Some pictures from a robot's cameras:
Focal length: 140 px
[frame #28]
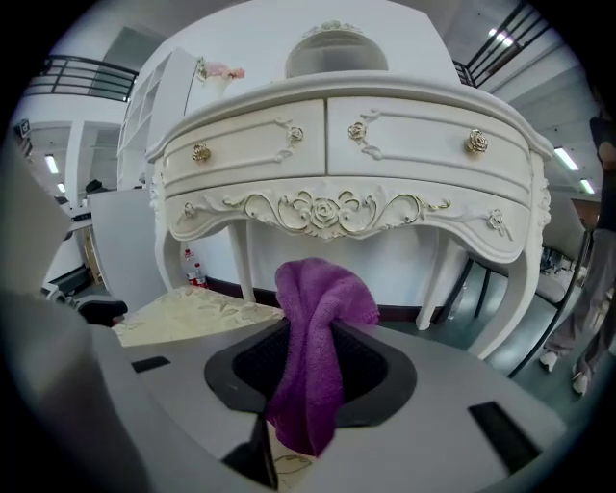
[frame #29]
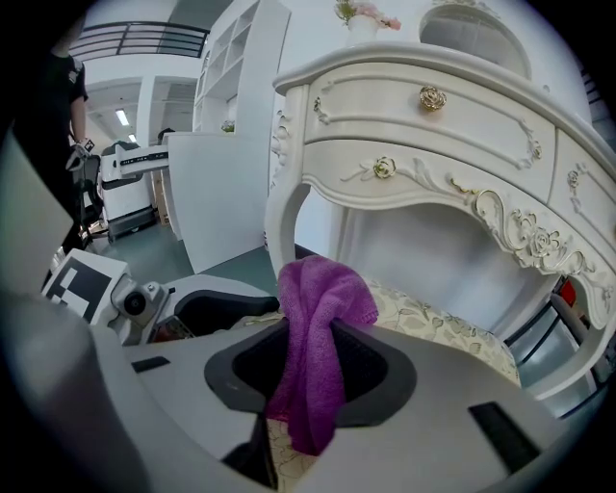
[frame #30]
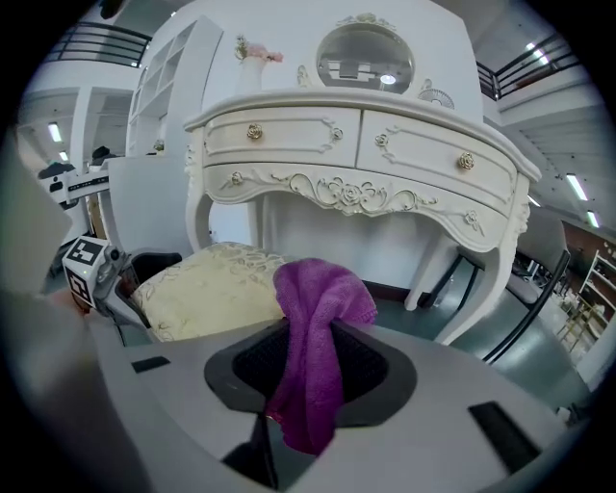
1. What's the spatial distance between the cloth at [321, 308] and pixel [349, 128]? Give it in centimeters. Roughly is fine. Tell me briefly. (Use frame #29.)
I'd say 22 cm.
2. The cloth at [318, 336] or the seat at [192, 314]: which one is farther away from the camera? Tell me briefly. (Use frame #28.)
The farther one is the seat.
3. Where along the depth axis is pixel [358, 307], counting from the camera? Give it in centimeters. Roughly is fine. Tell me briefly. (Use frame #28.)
Its depth is about 11 cm.
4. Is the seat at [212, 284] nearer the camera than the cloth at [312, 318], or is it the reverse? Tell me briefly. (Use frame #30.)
The cloth is the nearer one.
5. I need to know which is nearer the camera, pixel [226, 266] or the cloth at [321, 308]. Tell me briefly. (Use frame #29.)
Going with the cloth at [321, 308].
